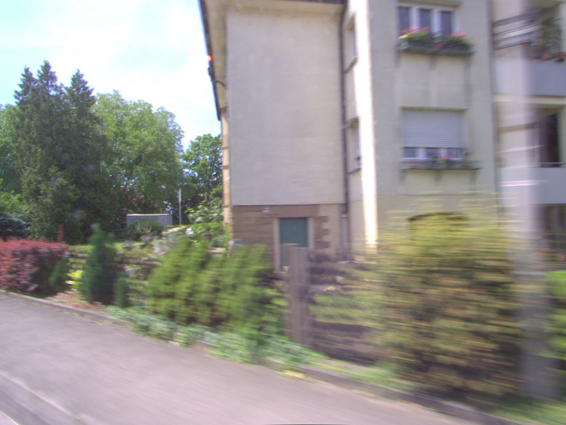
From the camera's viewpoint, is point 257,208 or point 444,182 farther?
point 257,208

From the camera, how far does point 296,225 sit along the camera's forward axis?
35.9 feet

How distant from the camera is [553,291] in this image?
20.3 feet

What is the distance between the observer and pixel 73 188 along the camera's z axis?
2081 centimetres

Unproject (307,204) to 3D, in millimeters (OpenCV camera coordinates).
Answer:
(768, -247, 10786)

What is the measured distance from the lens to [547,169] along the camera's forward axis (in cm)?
960

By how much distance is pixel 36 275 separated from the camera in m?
6.74

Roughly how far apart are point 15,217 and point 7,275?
13568mm

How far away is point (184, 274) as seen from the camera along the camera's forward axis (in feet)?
14.3

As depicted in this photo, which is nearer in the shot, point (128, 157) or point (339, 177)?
point (339, 177)

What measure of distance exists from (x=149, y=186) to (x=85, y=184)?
30.3 feet

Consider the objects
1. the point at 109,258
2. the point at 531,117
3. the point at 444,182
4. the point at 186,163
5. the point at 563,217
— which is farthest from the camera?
the point at 186,163

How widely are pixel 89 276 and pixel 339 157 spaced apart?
25.2 ft

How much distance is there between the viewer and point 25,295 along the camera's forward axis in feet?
21.7

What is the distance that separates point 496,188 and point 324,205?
16.2 feet

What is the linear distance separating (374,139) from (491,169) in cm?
352

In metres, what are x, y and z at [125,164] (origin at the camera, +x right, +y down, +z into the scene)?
(-14.99, -4.37, 34.36)

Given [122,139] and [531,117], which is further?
[122,139]

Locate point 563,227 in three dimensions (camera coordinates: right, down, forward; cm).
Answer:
(853, 44, 1002)

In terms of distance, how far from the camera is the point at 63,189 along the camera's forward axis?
20.6 m

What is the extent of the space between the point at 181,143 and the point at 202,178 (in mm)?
13477

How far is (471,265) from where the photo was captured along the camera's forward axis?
2427mm

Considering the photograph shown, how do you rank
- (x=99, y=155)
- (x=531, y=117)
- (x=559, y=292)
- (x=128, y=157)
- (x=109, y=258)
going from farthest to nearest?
(x=128, y=157) > (x=99, y=155) > (x=559, y=292) > (x=109, y=258) > (x=531, y=117)
